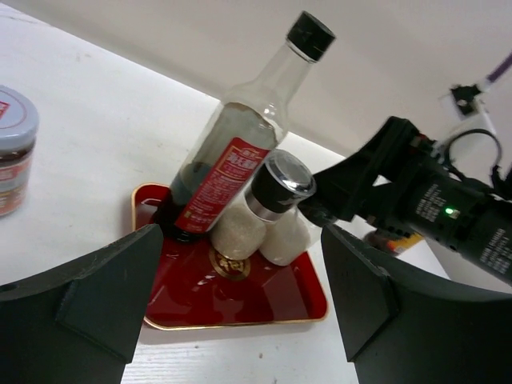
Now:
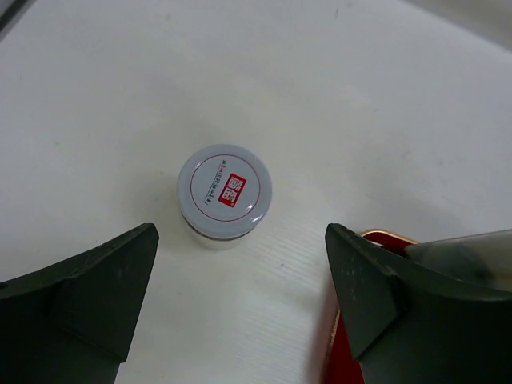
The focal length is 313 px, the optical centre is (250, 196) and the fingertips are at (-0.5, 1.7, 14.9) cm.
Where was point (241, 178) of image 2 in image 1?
[3, 103]
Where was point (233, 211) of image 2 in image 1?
[1, 122]
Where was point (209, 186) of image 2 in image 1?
out of view
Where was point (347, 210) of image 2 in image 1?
[121, 180]
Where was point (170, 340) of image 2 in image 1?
out of view
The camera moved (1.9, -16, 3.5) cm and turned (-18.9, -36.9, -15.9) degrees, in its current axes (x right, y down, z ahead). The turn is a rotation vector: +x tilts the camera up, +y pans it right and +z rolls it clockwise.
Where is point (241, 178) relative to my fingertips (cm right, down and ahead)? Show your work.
In image 1: (3, 103)
Lens distortion: small
With the camera's turn undone = (3, 103) rotated by (18.9, 36.9, 15.9) degrees = (269, -28)
Parallax in y = -28 − 178 = -206 px
Pixels from centre = -28 − 196 = -224 px
Depth = (focal length × move down − pixels from centre × move ahead) / parallax = (313 × (-16) − (-224) × 3.5) / (-206) = (-5008 − (-784)) / (-206) = -4224 / (-206) = 20.5 cm
Right of the camera = (x − centre x) × depth / focal length = (241 − 250) × 20.5 / 313 = -0.6 cm
Down from the camera = (y − centre y) × depth / focal length = (178 − 196) × 20.5 / 313 = -1.2 cm
From the fingertips = (right, down, depth) − fingertips = (-0.6, -1.2, 20.5) − (-0.5, 1.7, 14.9) = (-0.1, -2.9, 5.6) cm
Is that point where the fingertips would close? no
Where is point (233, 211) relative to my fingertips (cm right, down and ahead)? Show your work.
In image 1: (1, 122)
Lens distortion: small
With the camera's turn undone = (1, 122) rotated by (18.9, 36.9, 15.9) degrees = (265, -8)
Parallax in y = -8 − 211 = -219 px
Pixels from centre = -8 − 196 = -204 px
Depth = (focal length × move down − pixels from centre × move ahead) / parallax = (313 × (-16) − (-204) × 3.5) / (-219) = (-5008 − (-714)) / (-219) = -4294 / (-219) = 19.6 cm
Right of the camera = (x − centre x) × depth / focal length = (233 − 250) × 19.6 / 313 = -1.1 cm
Down from the camera = (y − centre y) × depth / focal length = (211 − 196) × 19.6 / 313 = 0.9 cm
From the fingertips = (right, down, depth) − fingertips = (-1.1, 0.9, 19.6) − (-0.5, 1.7, 14.9) = (-0.6, -0.8, 4.7) cm
Is that point where the fingertips would close? no
